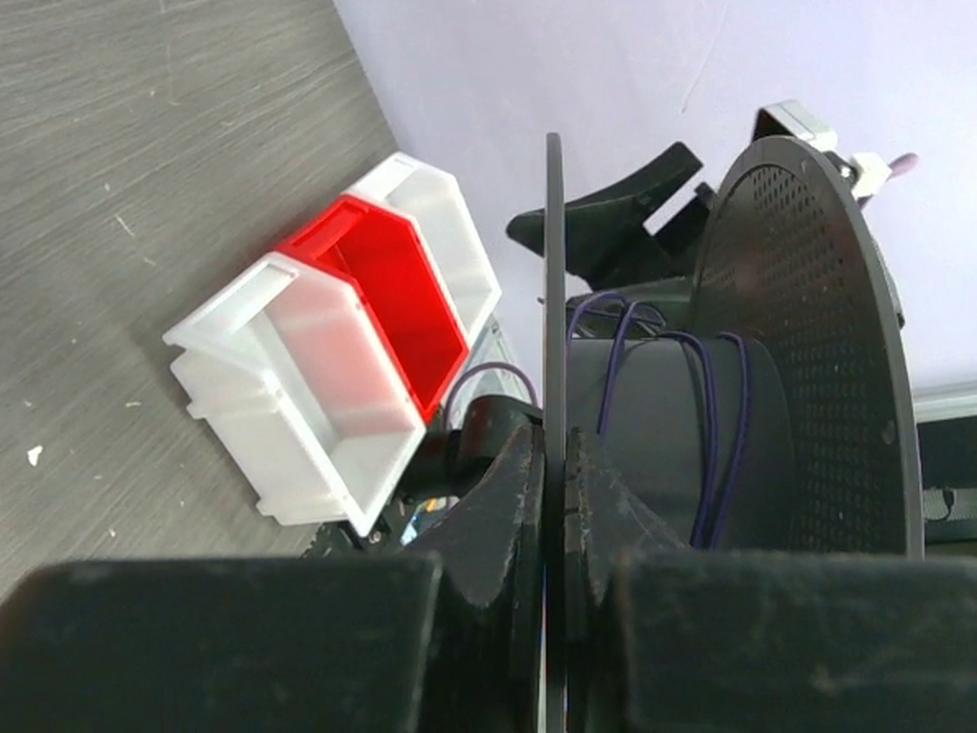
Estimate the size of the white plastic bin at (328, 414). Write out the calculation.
True size ≈ 18.8 cm
Edges: (228, 288), (383, 507)
Size in pixels = √((383 − 228)² + (507 − 288)²) = 268 px
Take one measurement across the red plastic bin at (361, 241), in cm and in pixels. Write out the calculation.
True size ≈ 18.2 cm
Edges: (324, 212), (458, 368)
Size in pixels = √((458 − 324)² + (368 − 212)²) = 206 px
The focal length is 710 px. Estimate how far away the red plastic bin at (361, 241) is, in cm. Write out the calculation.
Depth = focal length × true size ÷ size in pixels = 710 × 18.2 ÷ 206 = 62.7 cm
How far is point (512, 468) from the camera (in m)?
0.11
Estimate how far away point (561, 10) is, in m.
0.72
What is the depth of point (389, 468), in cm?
55.0
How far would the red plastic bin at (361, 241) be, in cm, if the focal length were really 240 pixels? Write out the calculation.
Depth = focal length × true size ÷ size in pixels = 240 × 18.2 ÷ 206 = 21.2 cm
